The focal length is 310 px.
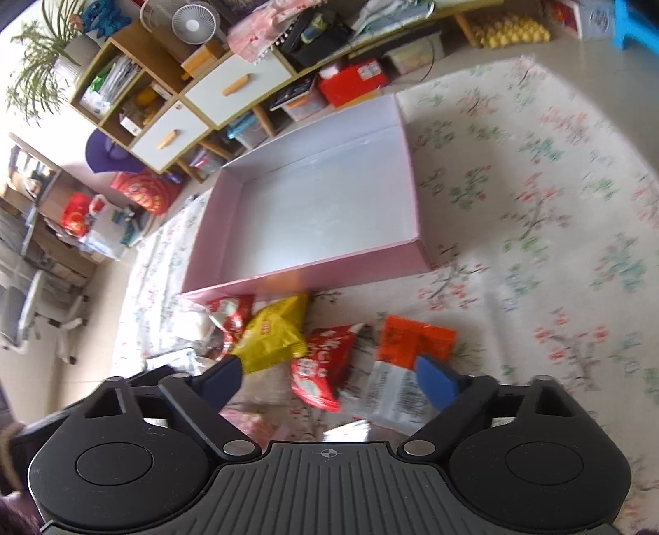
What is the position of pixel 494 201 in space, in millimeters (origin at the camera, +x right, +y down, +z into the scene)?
(135, -68, 221)

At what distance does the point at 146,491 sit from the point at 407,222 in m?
0.257

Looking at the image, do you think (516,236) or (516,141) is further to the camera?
(516,141)

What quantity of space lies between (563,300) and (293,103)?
3.684 feet

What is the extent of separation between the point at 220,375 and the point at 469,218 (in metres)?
0.214

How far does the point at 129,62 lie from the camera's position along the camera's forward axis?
70.4cm

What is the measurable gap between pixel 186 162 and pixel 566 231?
1438mm

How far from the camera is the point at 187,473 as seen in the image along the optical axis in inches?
1.80

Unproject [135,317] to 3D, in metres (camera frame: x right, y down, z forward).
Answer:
(-0.338, 0.056, 0.456)

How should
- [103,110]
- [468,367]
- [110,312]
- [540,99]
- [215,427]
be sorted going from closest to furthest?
[215,427] < [468,367] < [540,99] < [103,110] < [110,312]

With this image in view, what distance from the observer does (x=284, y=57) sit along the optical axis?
82.2 cm

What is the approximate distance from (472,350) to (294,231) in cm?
21.5

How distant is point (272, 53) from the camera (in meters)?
0.793

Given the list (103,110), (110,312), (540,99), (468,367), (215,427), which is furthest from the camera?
(110,312)

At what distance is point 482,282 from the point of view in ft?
0.665

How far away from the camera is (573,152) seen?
192 mm

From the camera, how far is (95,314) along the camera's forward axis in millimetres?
1599

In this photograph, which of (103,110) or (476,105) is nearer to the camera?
(476,105)

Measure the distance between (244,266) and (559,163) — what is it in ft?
1.122

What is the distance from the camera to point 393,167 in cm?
29.2

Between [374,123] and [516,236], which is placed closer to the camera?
[516,236]

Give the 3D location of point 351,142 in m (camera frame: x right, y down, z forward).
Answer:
(0.026, -0.169, 0.337)

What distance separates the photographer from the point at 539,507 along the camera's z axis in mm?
33
